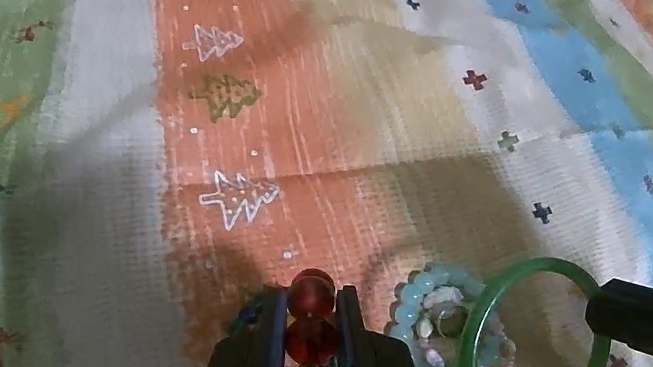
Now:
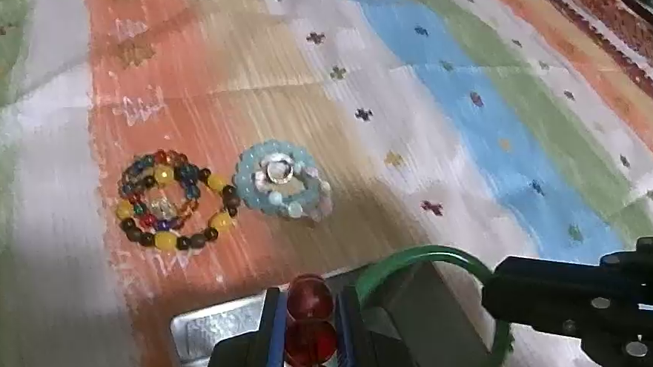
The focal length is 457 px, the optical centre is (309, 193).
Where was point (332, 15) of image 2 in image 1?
[487, 41]
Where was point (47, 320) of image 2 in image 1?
out of view
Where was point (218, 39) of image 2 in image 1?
[347, 72]
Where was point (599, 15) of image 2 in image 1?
out of view
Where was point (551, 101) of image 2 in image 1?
out of view
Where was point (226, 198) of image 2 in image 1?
out of view
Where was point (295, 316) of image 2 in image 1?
on the gripper
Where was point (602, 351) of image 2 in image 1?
on the gripper
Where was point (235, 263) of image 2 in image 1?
out of view
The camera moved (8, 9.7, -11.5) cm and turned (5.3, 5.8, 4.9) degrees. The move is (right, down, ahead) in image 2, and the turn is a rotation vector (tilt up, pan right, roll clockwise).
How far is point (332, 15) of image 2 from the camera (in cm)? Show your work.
In image 1: (487, 41)
Lens distortion: too large to triangulate
Depth by eye ≈ 49.8 cm
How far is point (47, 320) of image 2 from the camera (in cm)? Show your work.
In image 1: out of view, so can't triangulate
Depth by eye ≈ 22.8 cm
